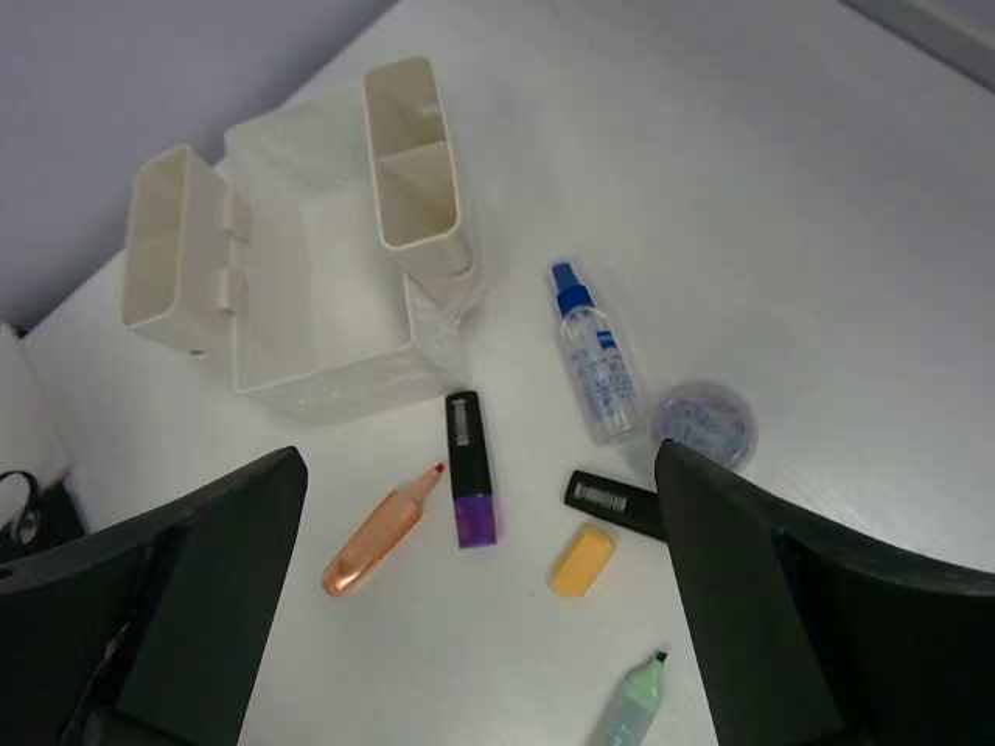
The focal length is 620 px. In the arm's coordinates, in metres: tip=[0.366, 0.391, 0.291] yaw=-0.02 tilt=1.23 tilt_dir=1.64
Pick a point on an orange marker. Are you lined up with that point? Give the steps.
Orange marker: at (395, 516)
Where the gripper would land, going straight down: (596, 542)
Gap right in the picture ~ -0.133 m
Gap up in the picture ~ 0.022 m
Picture right, in the arm's axes = (cos(yaw), sin(yaw)) = (cos(-0.02), sin(-0.02)) = (1.000, -0.020)
Picture up, in the arm's axes = (-sin(yaw), cos(yaw)) = (0.020, 1.000)
Move = gap right * picture right + gap up * picture up = -0.133 * (1.000, -0.020) + 0.022 * (0.020, 1.000) = (-0.133, 0.025) m
Goal = tip + move = (0.366, 0.391) + (-0.133, 0.025) = (0.233, 0.416) m
Length of the move = sqrt((-0.133)**2 + 0.025**2) = 0.135 m
Lined up (within 0.02 m)? 0.135 >= 0.02, so no
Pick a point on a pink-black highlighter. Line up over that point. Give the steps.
Pink-black highlighter: at (464, 420)
Where the gripper would land, going straight down: (596, 542)
Gap right in the picture ~ -0.084 m
Gap up in the picture ~ 0.083 m
Picture right, in the arm's axes = (cos(yaw), sin(yaw)) = (cos(-0.02), sin(-0.02)) = (1.000, -0.020)
Picture up, in the arm's axes = (-sin(yaw), cos(yaw)) = (0.020, 1.000)
Move = gap right * picture right + gap up * picture up = -0.084 * (1.000, -0.020) + 0.083 * (0.020, 1.000) = (-0.082, 0.085) m
Goal = tip + move = (0.366, 0.391) + (-0.082, 0.085) = (0.284, 0.476) m
Length of the move = sqrt((-0.082)**2 + 0.085**2) = 0.118 m
Lined up to begin with (within 0.02 m)? 0.118 >= 0.02, so no
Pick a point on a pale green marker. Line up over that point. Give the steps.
Pale green marker: at (630, 714)
Where the gripper would land, going straight down: (596, 542)
Gap right in the picture ~ 0.012 m
Gap up in the picture ~ -0.094 m
Picture right, in the arm's axes = (cos(yaw), sin(yaw)) = (cos(-0.02), sin(-0.02)) = (1.000, -0.020)
Picture up, in the arm's axes = (-sin(yaw), cos(yaw)) = (0.020, 1.000)
Move = gap right * picture right + gap up * picture up = 0.012 * (1.000, -0.020) + (-0.094) * (0.020, 1.000) = (0.010, -0.094) m
Goal = tip + move = (0.366, 0.391) + (0.010, -0.094) = (0.376, 0.297) m
Length of the move = sqrt(0.010**2 + (-0.094)**2) = 0.095 m
Lined up to begin with (within 0.02 m)? 0.095 >= 0.02, so no
